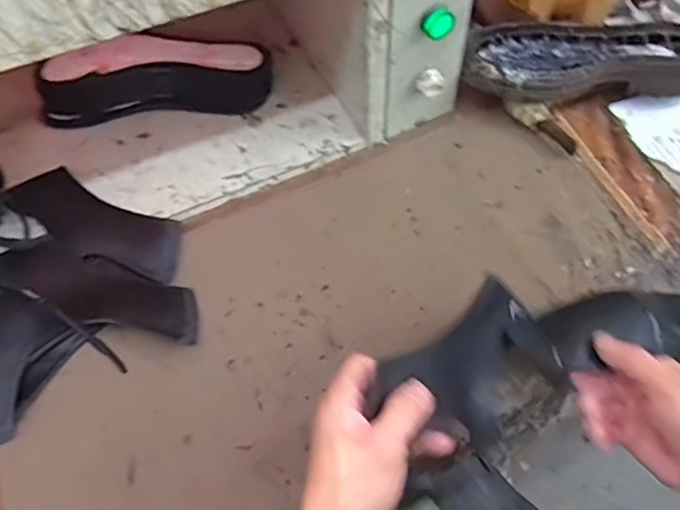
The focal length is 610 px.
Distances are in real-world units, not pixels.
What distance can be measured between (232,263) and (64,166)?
0.669ft

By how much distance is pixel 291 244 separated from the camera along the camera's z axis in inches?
23.02

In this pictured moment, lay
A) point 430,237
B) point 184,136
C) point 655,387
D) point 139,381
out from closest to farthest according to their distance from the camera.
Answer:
point 655,387 → point 139,381 → point 430,237 → point 184,136

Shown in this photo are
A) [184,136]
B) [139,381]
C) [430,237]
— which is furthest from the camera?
[184,136]

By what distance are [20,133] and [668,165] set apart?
0.663 metres

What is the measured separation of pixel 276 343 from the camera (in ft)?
1.737

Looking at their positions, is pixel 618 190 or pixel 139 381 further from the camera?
pixel 618 190

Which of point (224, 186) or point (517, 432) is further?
point (224, 186)

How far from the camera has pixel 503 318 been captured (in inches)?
19.45

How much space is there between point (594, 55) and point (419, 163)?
0.218 metres

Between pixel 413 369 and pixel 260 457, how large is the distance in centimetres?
15.4

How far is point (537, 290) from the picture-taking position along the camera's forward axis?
55.1cm

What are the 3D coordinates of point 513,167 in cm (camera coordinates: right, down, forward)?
(17.8, -9.0, 61.7)

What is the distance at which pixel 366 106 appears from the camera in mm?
591

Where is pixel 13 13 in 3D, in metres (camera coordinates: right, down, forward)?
(-0.197, -0.146, 0.375)

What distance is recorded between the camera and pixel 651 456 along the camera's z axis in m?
0.442

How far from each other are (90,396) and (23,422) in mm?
51

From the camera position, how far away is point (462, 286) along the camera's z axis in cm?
55.3

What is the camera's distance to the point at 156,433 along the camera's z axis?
19.51 inches

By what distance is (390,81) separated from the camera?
57.6 cm

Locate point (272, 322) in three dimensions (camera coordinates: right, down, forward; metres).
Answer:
(-0.059, 0.059, 0.540)

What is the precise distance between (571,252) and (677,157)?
16.9cm

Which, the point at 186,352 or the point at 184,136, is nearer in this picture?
the point at 186,352
